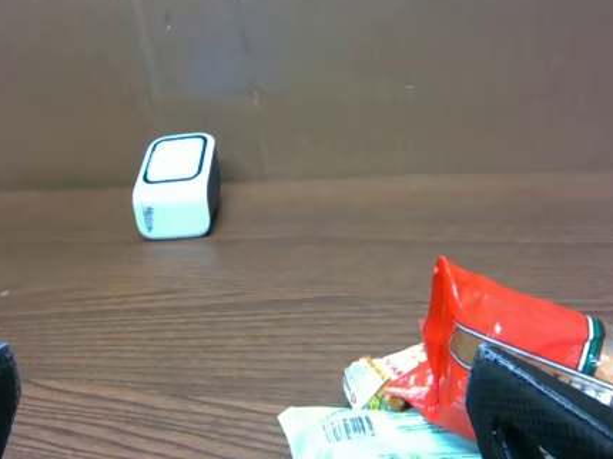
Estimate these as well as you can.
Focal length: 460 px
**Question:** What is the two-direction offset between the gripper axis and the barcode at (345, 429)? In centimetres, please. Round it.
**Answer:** Move 5 centimetres right and 12 centimetres down.

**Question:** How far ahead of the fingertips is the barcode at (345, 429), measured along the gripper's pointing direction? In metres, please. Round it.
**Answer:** 0.08 metres from the fingertips.

